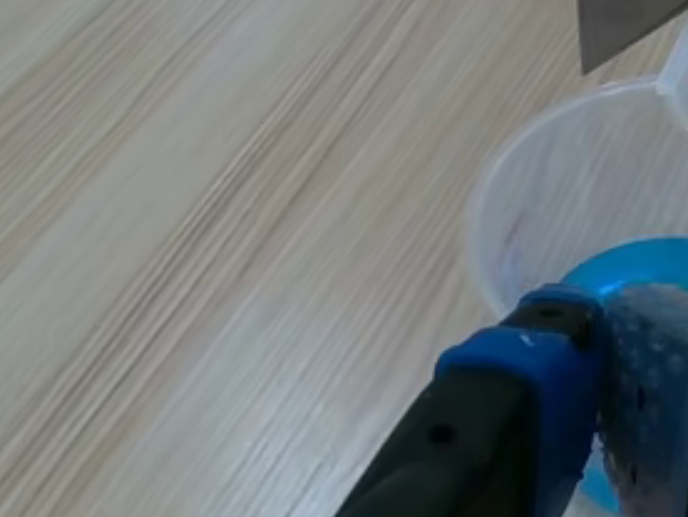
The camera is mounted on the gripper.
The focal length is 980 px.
The camera sees pixel (202, 93) at a depth of 42.5 centimeters.
The camera is separated from pixel (212, 289) by 34.8 centimeters.
Of pixel (334, 294) and pixel (80, 202), the more remote from the camera is pixel (80, 202).
Of pixel (507, 23) and pixel (674, 326), the one nearer the lens is pixel (674, 326).
Measured from the camera, pixel (676, 162) is 24.6 centimeters away.
